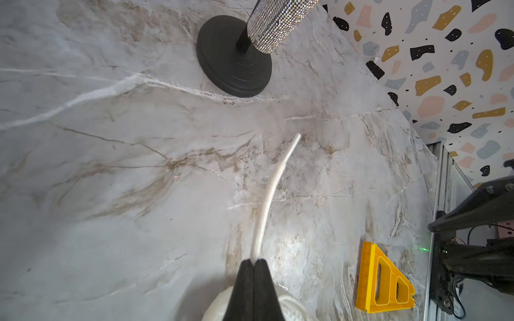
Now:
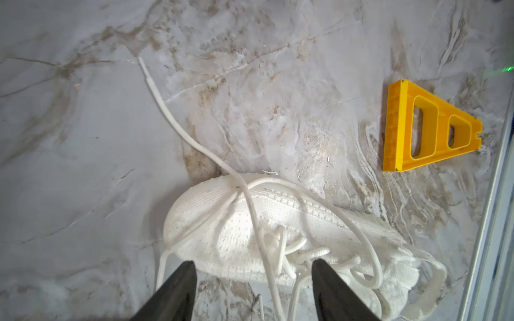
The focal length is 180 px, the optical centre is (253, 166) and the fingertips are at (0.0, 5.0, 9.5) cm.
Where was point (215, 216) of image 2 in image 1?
out of view
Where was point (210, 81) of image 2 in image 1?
[261, 203]
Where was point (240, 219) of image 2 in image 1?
out of view
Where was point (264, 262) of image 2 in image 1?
out of view
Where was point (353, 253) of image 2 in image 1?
out of view
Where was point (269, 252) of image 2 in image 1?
out of view
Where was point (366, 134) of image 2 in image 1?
[347, 273]
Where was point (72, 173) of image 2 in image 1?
[138, 243]
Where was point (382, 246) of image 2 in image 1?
out of view
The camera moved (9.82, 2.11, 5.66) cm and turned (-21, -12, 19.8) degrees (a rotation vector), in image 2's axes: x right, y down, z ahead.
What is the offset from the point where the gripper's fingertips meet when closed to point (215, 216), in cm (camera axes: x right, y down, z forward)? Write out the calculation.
Match in image 1: out of view, so can't triangulate
Depth ≈ 14.3 cm
Right of the camera ≈ -3.0 cm
Down from the camera ≈ 3.7 cm
From the fingertips = (right, down, depth) - fingertips = (-3.0, 3.7, 14.3) - (0.0, 5.0, 9.5) = (-3.0, -1.3, 4.8) cm
Between the fingers? no
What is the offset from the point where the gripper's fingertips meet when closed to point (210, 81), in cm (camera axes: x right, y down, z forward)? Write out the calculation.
Match in image 1: (261, 203)
Lens distortion: small
Corrected for the turn = (261, 203) rotated by (21, 12, -19.8) degrees = (300, 126)
Disparity in x = 300 - 210 = 90 px
Pixels from centre = 300 - 253 = 47 px
Depth = (focal length × move right - pixels from centre × move ahead) / disparity = (180 × 9.82 - 47 × 5.66) / 90 = (1767.6 - 266.02) / 90 = 1501.58 / 90 = 16.7 cm
Right of the camera ≈ -4.0 cm
Down from the camera ≈ -7.4 cm
From the fingertips = (right, down, depth) - fingertips = (-4.0, -7.4, 16.7) - (0.0, 5.0, 9.5) = (-4.0, -12.4, 7.2) cm
Between the fingers? no
